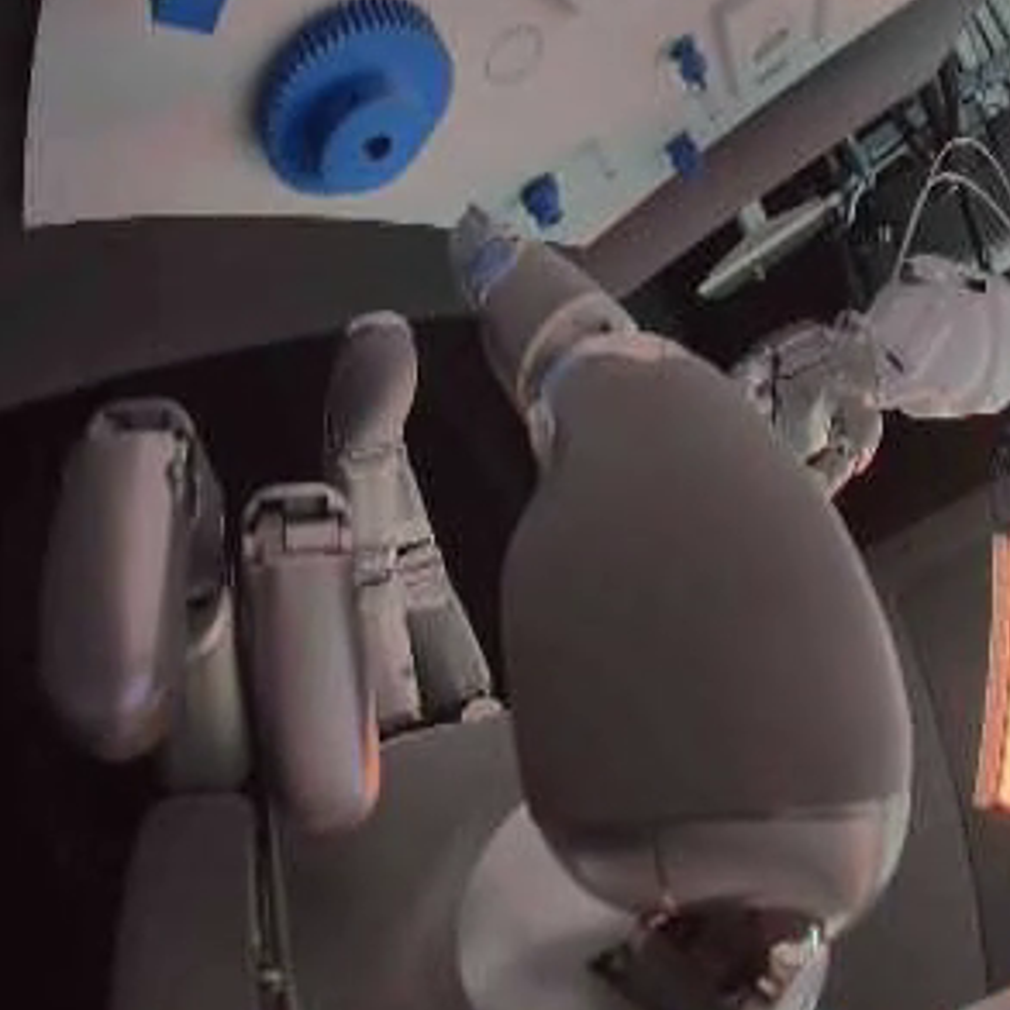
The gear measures 2.2 in across.
